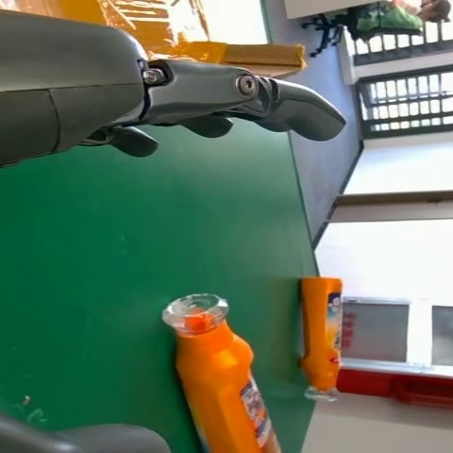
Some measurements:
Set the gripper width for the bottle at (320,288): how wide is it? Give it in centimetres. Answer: 6.0cm
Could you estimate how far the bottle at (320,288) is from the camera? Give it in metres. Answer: 0.666m
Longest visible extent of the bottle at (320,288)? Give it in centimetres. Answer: 20.4cm
